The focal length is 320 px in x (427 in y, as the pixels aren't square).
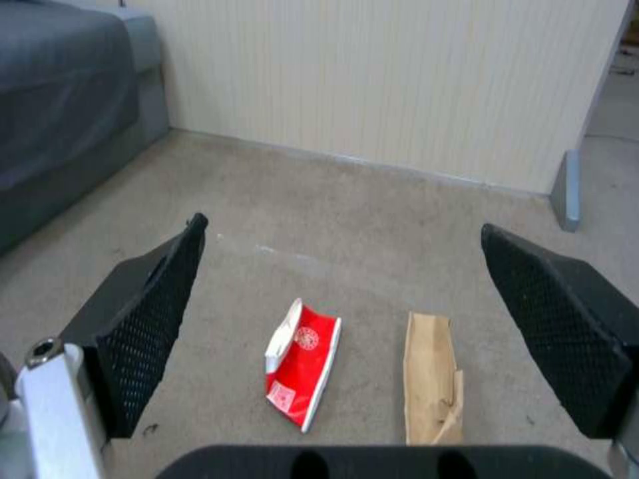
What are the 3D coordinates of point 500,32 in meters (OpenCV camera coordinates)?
(0.455, -0.397, 0.818)

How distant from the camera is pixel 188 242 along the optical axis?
0.11 metres

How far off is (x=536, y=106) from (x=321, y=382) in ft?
2.65

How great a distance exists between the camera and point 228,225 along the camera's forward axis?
0.78 meters

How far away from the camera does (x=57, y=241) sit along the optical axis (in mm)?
708

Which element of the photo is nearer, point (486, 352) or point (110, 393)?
point (110, 393)

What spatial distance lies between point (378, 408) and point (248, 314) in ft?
0.85

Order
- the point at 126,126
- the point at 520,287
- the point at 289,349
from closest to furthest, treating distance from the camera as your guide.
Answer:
the point at 520,287 < the point at 289,349 < the point at 126,126

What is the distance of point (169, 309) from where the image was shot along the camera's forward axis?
0.10m

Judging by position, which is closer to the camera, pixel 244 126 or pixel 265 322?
pixel 265 322

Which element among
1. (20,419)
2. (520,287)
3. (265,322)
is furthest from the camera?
(265,322)

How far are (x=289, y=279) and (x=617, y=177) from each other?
1139 millimetres

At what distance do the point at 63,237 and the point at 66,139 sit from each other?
0.534 feet

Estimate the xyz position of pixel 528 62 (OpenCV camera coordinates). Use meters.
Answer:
(0.532, -0.344, 0.828)

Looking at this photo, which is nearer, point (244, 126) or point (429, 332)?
point (429, 332)

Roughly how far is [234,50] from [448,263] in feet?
2.51

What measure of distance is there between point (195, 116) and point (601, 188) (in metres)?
1.31

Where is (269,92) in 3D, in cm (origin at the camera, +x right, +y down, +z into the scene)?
(-16.1, -34.5, 101.2)

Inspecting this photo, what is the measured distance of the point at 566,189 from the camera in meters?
0.84

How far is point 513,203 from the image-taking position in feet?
3.01

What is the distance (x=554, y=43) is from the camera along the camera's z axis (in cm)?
80.0

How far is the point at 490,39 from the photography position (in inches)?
32.67

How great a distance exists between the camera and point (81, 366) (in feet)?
0.22
